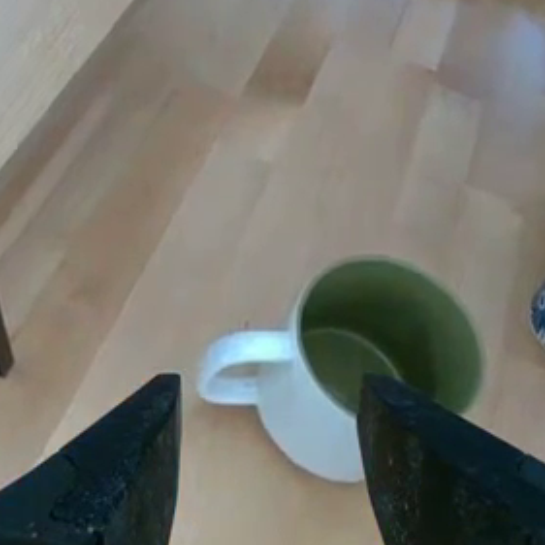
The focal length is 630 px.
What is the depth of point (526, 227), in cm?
48.0
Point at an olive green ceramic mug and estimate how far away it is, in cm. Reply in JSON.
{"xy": [379, 319], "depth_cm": 36.1}
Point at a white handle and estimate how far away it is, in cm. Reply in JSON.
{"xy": [245, 348], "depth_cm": 30.3}
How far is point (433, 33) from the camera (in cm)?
58.1
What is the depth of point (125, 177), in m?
0.439
